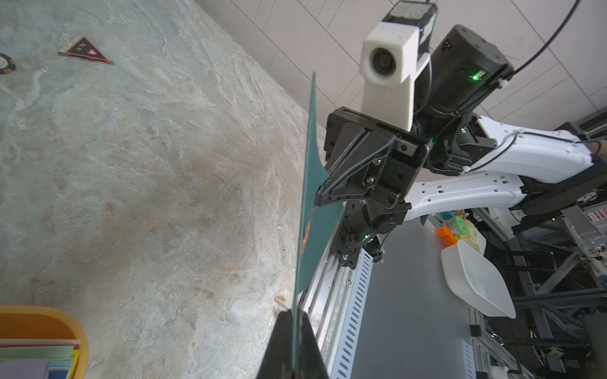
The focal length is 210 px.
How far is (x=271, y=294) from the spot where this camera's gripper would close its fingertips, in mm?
287

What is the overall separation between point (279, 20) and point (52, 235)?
664mm

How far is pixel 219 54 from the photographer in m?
0.566

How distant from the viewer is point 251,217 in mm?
403

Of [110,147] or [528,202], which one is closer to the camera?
[110,147]

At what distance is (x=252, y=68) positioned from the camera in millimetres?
616

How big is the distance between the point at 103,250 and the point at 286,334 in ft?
1.022

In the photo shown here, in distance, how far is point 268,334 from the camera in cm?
33.1

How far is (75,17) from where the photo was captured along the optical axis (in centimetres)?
39.1

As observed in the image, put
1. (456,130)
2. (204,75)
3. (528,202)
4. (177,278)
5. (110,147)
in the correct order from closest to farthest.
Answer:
(456,130), (177,278), (110,147), (528,202), (204,75)

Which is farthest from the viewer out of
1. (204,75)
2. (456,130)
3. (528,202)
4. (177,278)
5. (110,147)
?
(204,75)

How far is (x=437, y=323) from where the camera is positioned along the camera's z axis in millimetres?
546

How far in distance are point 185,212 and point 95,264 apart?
12.0cm

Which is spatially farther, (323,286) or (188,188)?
(323,286)

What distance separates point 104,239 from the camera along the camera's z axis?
0.276m

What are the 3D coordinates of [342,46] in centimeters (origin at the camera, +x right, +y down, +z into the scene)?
(13.3, -40.0, 59.9)

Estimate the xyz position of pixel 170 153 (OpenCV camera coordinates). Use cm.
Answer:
(-22.1, -7.3, 37.4)

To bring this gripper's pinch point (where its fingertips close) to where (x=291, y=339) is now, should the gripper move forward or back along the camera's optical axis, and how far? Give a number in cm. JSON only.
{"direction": "back", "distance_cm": 2.1}

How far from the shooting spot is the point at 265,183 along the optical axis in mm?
456

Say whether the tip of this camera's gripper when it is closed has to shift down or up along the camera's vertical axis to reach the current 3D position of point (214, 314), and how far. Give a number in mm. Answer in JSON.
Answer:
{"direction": "down", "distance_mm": 107}

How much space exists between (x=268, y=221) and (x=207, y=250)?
123 millimetres

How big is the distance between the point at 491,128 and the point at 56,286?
0.565 m

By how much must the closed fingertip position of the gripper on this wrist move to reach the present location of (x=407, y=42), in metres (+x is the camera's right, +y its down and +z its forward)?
(0.077, -0.150, 0.051)

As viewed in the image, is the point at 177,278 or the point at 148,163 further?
the point at 148,163

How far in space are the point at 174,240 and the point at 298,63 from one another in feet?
1.954

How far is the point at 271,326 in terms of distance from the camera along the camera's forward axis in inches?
13.32

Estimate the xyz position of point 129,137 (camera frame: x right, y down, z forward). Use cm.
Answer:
(-27.3, -9.3, 34.9)
